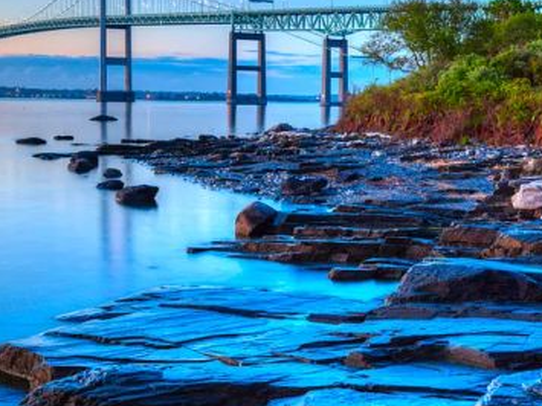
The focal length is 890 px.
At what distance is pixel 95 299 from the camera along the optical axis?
846 cm

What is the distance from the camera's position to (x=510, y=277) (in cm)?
624

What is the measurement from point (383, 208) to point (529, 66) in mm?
13867

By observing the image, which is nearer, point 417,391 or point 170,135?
point 417,391

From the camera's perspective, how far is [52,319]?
7.65m

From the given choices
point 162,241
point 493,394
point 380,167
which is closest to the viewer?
point 493,394

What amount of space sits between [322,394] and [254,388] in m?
0.44

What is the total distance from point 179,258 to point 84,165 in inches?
503

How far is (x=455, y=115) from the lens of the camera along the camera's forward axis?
21189 mm

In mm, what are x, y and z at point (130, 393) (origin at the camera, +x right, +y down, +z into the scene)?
(-719, 973, 4582)

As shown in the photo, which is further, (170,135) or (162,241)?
(170,135)

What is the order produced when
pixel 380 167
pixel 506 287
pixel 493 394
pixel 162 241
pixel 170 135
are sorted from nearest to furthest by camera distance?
pixel 493 394 < pixel 506 287 < pixel 162 241 < pixel 380 167 < pixel 170 135

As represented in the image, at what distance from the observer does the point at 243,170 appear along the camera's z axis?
20237mm

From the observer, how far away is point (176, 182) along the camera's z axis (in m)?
19.0

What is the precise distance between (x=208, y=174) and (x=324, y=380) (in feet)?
50.6

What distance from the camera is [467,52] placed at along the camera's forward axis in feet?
104

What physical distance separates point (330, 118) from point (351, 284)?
54.8m

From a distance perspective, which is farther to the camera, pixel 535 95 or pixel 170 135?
pixel 170 135

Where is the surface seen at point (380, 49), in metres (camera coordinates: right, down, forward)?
(4.47, -6.23, 35.71)

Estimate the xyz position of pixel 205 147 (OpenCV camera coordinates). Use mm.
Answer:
(-2032, -1730, 27444)

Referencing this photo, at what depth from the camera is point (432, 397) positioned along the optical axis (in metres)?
4.26

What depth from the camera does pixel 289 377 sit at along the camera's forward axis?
4.76 meters

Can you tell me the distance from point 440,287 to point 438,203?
5428 mm
